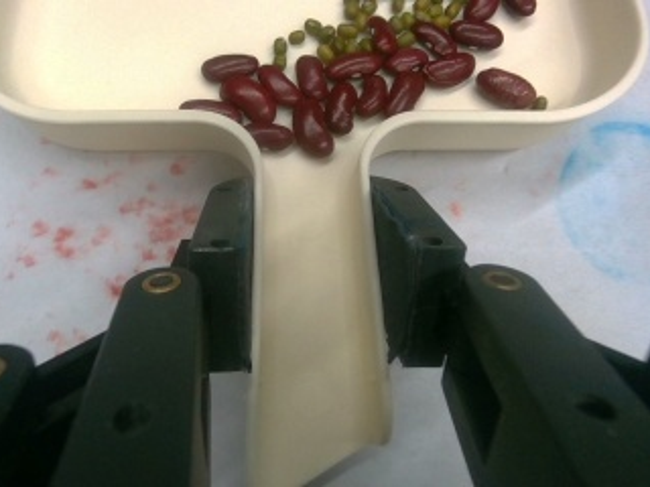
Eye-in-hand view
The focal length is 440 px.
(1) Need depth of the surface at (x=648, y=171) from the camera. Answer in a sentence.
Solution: The camera is separated from the surface at (x=648, y=171) by 0.136 m.
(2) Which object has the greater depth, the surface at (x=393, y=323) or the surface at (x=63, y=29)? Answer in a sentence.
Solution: Comparing the surface at (x=393, y=323) with the surface at (x=63, y=29), the object at greater depth is the surface at (x=63, y=29).
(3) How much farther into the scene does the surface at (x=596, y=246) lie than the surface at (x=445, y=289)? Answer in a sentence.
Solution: Relative to the camera, the surface at (x=596, y=246) is deeper than the surface at (x=445, y=289) by 0.058 m.
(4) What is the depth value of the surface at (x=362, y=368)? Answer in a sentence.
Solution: The picture puts the surface at (x=362, y=368) at a depth of 0.099 m.
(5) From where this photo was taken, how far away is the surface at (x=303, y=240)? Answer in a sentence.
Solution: From where the picture was taken, the surface at (x=303, y=240) is about 0.106 m away.
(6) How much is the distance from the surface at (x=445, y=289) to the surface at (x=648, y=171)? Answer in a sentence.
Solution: The surface at (x=445, y=289) and the surface at (x=648, y=171) are 0.104 m apart.
